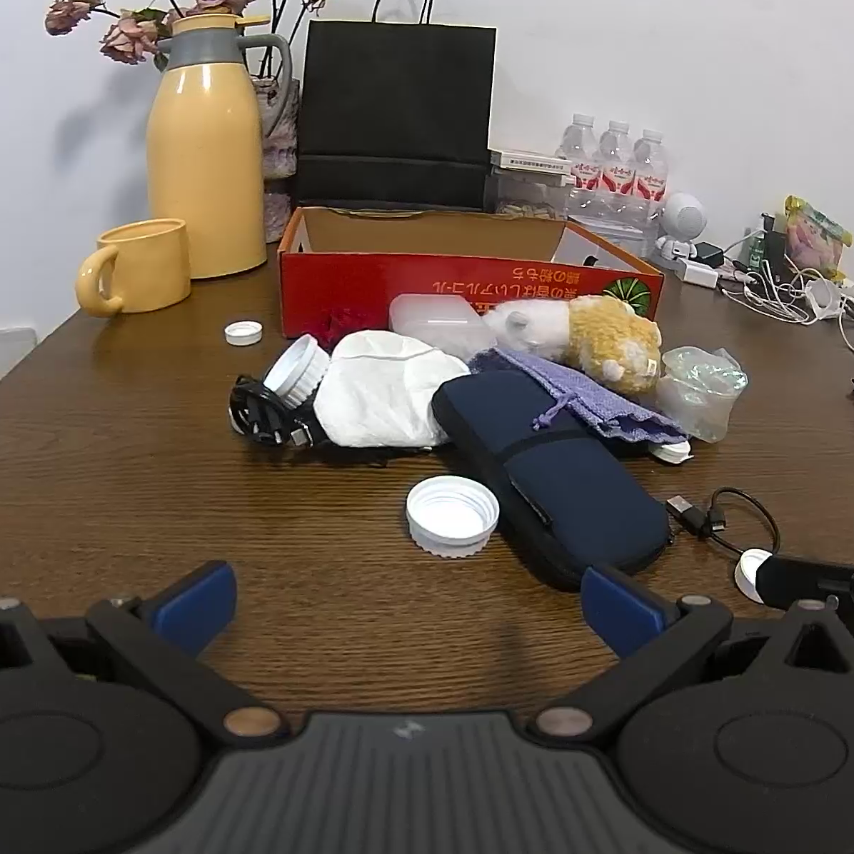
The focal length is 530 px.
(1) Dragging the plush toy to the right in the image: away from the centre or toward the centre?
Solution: Away from the centre.
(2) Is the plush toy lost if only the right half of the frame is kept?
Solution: No.
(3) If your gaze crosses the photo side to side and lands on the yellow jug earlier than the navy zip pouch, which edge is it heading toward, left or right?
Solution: Right.
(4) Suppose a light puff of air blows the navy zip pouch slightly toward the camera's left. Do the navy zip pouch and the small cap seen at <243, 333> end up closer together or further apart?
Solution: Closer together.
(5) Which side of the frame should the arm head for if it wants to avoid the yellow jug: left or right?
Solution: Right.
